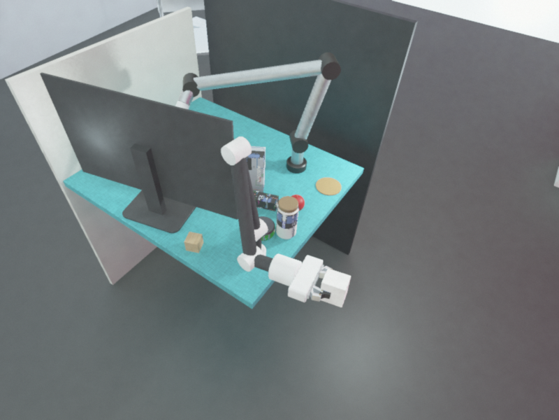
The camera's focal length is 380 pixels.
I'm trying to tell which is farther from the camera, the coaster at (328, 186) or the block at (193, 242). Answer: The coaster
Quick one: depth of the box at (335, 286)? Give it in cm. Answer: 97cm
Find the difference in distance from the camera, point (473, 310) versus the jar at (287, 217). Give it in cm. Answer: 72cm
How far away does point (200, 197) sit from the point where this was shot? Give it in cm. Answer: 121cm
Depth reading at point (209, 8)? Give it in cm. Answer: 164cm
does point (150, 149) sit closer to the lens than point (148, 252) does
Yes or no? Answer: Yes
